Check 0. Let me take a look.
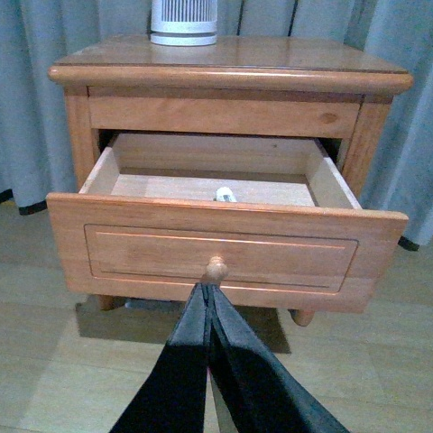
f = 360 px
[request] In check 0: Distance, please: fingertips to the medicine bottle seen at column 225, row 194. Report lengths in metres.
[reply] 0.442 m
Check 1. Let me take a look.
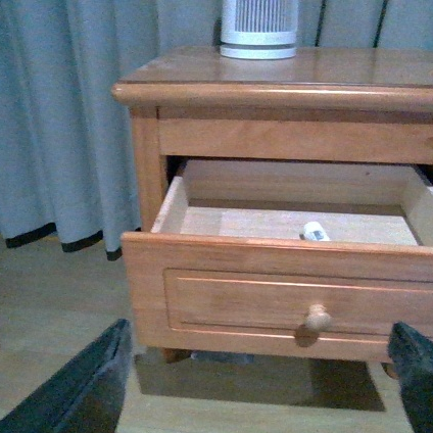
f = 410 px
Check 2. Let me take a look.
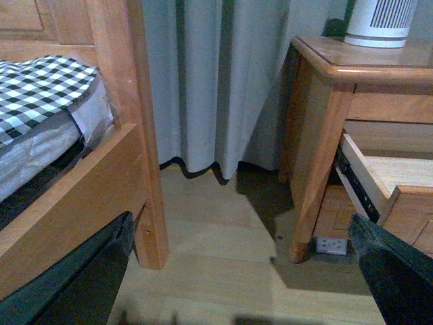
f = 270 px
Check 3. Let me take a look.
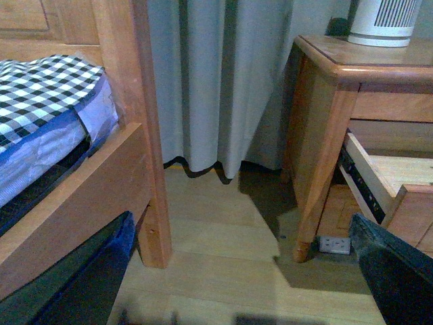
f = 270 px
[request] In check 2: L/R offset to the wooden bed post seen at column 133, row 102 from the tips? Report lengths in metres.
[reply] left: 0.140 m
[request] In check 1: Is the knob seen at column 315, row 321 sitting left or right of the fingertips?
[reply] right
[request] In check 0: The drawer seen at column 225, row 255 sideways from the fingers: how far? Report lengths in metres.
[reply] right: 0.053 m
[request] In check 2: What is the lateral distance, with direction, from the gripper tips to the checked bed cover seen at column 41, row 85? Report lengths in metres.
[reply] left: 0.222 m
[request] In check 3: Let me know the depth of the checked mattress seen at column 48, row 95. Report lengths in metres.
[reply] 0.315 m
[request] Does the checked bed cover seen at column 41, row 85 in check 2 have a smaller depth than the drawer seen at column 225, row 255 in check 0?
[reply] yes
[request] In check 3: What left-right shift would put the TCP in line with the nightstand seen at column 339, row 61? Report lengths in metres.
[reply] right: 0.187 m
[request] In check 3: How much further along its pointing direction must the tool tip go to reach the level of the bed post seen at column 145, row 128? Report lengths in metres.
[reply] 0.352 m
